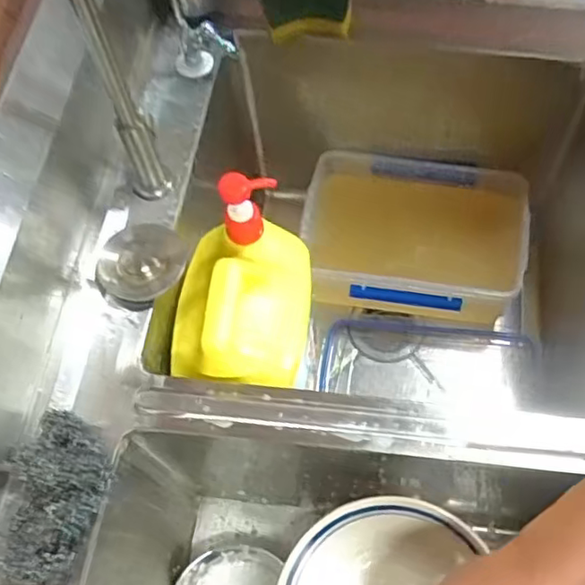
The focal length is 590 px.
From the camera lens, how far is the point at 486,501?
0.687 metres

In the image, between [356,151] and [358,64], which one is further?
[356,151]

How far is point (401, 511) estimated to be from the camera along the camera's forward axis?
17.30 inches

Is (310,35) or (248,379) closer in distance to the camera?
(248,379)

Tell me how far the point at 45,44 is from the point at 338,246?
1.364ft

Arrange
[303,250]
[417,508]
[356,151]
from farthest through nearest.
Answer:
1. [356,151]
2. [303,250]
3. [417,508]

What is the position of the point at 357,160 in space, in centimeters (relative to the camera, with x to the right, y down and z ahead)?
(10.2, -18.2, 91.4)

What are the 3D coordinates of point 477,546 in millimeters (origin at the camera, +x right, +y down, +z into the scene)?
(142, 194, 415)

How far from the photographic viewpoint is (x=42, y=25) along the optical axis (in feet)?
2.018

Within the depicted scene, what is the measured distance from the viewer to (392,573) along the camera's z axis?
1.481ft

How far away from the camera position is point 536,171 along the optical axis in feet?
2.723

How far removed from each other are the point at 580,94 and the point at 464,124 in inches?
5.71

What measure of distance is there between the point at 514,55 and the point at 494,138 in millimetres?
113

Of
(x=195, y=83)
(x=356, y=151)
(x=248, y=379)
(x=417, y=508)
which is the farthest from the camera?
(x=356, y=151)

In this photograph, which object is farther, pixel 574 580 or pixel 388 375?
pixel 388 375

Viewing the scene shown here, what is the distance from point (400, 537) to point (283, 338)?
244 mm

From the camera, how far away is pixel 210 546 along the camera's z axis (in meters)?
0.718

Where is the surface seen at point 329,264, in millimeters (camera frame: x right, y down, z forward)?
(58, -33, 880)

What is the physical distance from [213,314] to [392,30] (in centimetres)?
42.6

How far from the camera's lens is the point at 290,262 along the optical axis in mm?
673

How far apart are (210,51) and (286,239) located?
245mm

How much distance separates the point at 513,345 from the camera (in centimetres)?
79.5

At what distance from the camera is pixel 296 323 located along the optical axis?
0.648 metres
